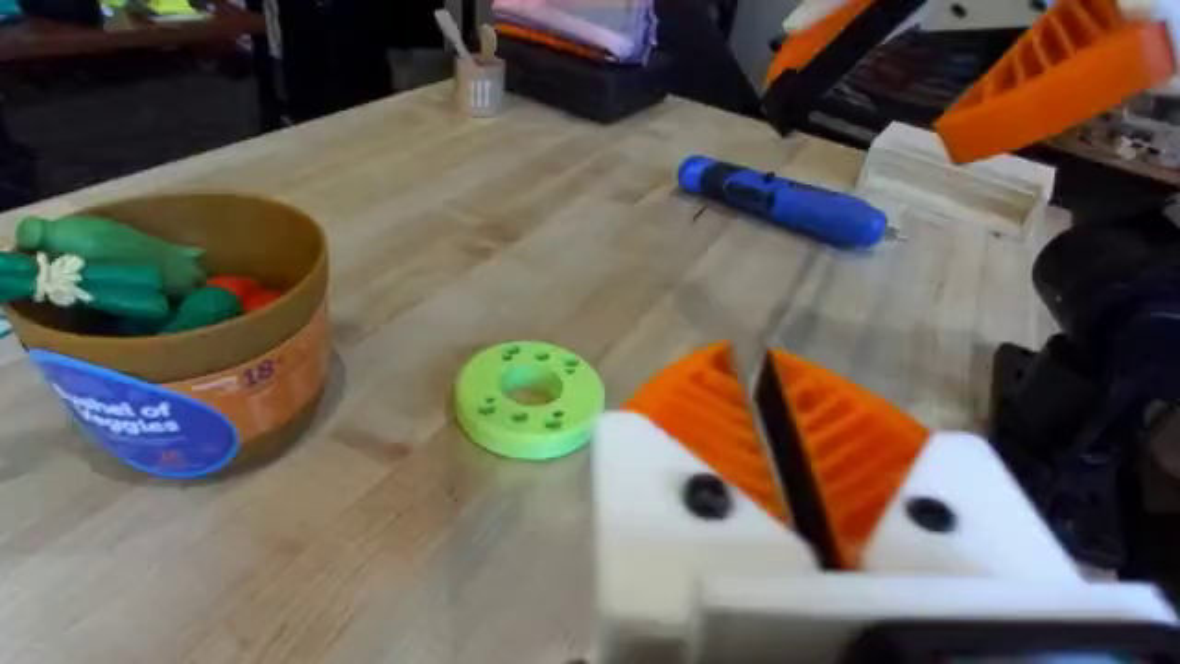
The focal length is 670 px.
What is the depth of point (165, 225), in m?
0.377
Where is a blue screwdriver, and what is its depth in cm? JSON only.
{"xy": [784, 200], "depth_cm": 65.8}
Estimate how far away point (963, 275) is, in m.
0.634
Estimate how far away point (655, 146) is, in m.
0.809
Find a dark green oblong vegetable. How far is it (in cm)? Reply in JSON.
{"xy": [111, 292], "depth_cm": 30.0}
